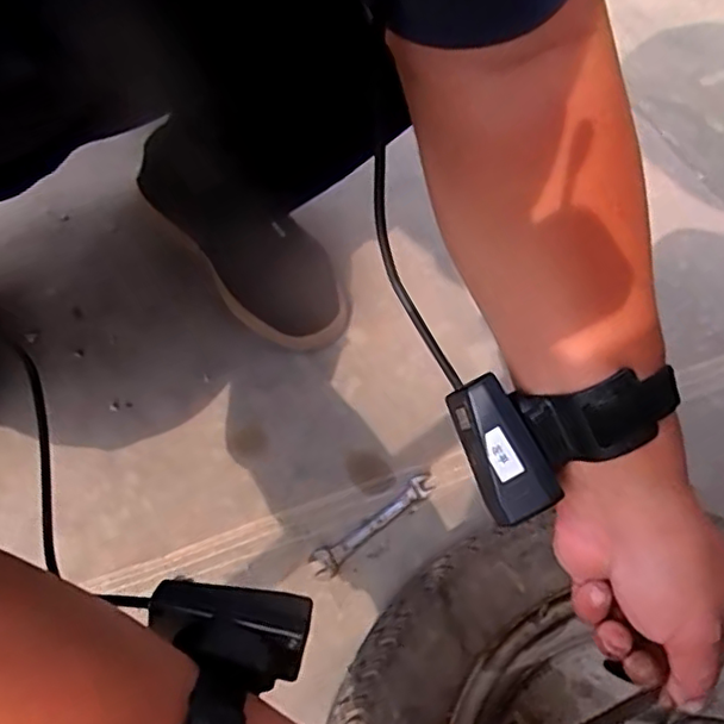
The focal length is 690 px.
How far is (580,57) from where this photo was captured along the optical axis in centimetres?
27.8

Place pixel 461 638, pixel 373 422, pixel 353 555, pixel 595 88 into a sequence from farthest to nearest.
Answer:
pixel 373 422 > pixel 353 555 > pixel 461 638 > pixel 595 88

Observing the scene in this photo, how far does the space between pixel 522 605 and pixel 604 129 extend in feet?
0.981

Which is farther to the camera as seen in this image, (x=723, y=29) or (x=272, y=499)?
(x=723, y=29)

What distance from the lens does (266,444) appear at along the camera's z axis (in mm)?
575

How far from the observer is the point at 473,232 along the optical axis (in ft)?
1.074

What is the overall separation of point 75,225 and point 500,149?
1.804ft

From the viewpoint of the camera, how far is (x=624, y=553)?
1.104 ft

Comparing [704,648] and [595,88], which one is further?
[704,648]

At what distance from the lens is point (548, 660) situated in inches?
18.36

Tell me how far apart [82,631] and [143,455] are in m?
0.328

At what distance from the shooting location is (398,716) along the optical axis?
39.4 cm

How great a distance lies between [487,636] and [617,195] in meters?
0.277

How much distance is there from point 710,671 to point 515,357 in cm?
18.1

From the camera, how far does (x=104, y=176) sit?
2.416 ft

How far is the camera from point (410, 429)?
23.51 inches

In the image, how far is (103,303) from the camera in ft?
2.157

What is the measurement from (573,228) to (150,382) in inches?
16.48

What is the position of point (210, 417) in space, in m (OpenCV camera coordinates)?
(-0.129, 0.047, 0.588)

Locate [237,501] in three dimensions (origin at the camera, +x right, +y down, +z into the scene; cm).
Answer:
(-9.8, 11.0, 54.2)

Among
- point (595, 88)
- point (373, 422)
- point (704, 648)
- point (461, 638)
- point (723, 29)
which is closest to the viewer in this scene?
point (595, 88)

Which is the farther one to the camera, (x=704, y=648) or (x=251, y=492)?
(x=251, y=492)

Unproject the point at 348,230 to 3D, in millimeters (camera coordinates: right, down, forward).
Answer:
(-14, -135, 709)
